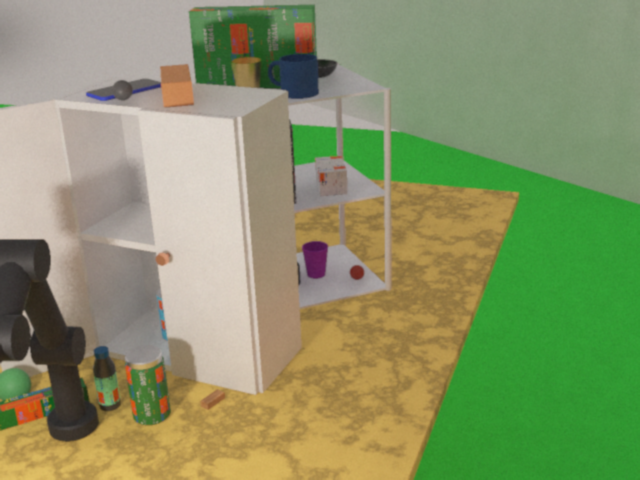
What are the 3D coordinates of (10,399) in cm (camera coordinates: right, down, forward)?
(-62.9, 32.4, 172.2)

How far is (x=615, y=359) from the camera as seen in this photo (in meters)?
3.402

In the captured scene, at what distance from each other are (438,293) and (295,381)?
515mm

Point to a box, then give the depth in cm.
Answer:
[331, 176], 205.5 cm

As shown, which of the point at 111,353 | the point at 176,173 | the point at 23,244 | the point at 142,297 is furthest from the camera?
the point at 142,297

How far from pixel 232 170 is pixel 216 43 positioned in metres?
0.526

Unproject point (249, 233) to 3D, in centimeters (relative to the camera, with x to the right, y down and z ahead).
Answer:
(-13.6, -1.3, 163.3)

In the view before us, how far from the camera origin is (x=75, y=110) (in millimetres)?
1750

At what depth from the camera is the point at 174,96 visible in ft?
5.281

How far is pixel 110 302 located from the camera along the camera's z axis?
1.951 metres

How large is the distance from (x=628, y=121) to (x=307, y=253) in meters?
3.165

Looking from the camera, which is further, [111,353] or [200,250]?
[111,353]

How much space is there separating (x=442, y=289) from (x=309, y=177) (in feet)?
1.471

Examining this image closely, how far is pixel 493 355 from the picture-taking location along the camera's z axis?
136.31 inches

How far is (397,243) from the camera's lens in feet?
7.996

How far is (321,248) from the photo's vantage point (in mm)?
2259

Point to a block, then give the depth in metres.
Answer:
(176, 86), 1.603 metres

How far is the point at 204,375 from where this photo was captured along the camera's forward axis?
71.47 inches

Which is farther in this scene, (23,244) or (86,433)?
(86,433)
